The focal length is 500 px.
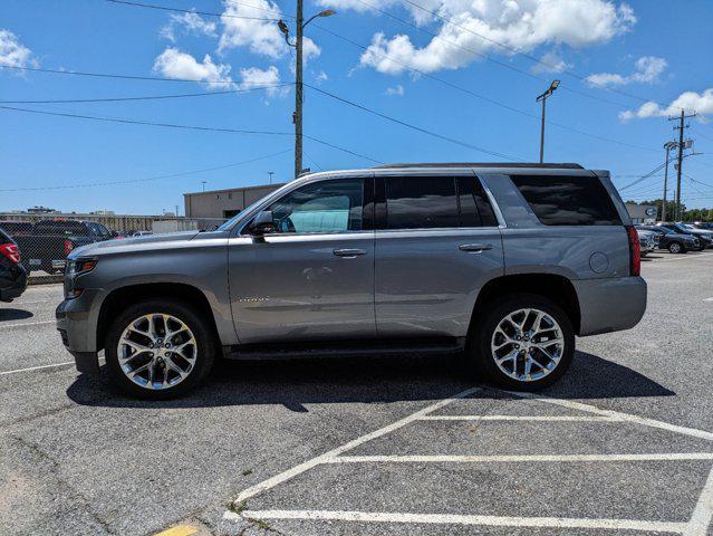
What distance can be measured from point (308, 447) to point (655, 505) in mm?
2003

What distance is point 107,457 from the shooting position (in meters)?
3.19

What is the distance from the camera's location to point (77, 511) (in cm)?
259

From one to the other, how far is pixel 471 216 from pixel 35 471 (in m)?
3.66

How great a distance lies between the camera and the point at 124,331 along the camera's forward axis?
410 centimetres

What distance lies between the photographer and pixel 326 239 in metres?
4.23

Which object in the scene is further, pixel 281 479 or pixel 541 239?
pixel 541 239

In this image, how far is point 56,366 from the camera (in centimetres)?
522

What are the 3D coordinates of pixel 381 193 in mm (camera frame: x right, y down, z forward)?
(216, -654, 4422)

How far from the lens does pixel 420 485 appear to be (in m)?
2.84

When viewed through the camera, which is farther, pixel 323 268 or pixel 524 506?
pixel 323 268

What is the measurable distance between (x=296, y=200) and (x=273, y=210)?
8.4 inches

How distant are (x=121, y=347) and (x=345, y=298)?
1.88 meters

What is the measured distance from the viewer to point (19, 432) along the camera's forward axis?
11.7ft

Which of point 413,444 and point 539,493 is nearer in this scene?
point 539,493

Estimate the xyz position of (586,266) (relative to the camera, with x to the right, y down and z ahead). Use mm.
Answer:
(2004, -15, 4375)

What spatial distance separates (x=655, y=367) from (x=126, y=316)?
16.7ft

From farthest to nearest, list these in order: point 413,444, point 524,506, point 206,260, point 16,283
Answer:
point 16,283 > point 206,260 > point 413,444 > point 524,506

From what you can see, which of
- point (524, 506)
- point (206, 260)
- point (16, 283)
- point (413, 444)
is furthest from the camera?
point (16, 283)

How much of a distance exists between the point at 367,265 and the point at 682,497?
2.56m

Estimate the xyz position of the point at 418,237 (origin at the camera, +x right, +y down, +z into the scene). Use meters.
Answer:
(0.53, -0.26, 4.27)

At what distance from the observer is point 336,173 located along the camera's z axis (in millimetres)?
4453

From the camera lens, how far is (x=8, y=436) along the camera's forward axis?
11.5ft
